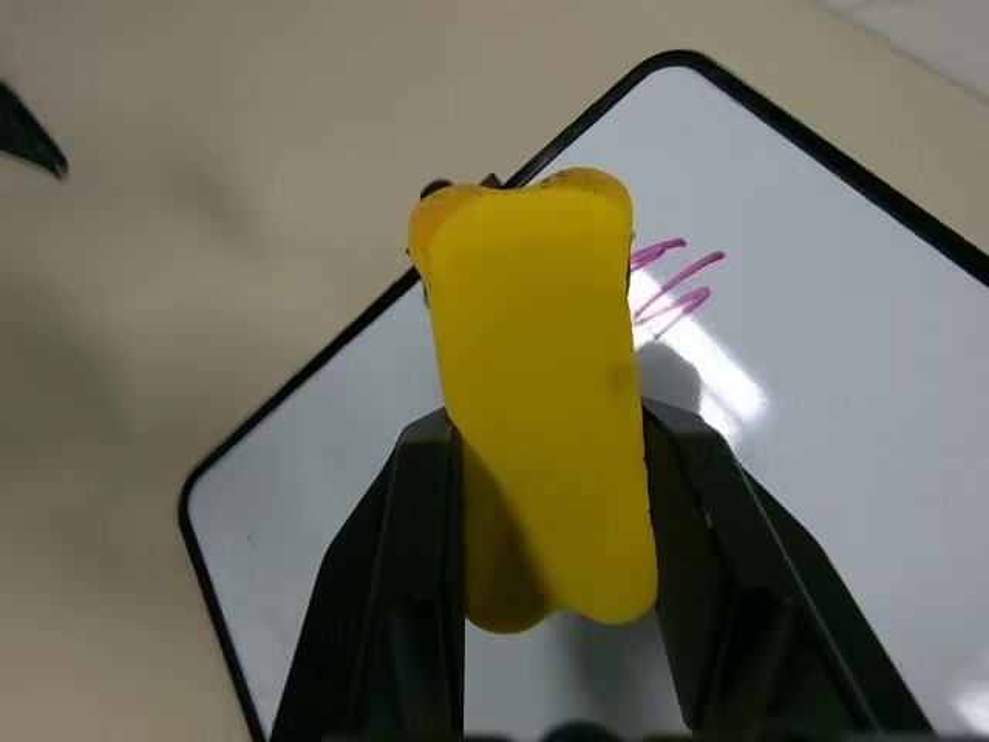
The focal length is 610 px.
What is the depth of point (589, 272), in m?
0.083
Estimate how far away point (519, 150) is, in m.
0.177
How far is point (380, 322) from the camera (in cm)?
17.7
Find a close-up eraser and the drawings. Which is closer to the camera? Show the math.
Close-up eraser: at (541, 418), depth ≈ 8.4 cm
Drawings: at (672, 288), depth ≈ 14.4 cm
Depths: 8.4 < 14.4
Answer: close-up eraser
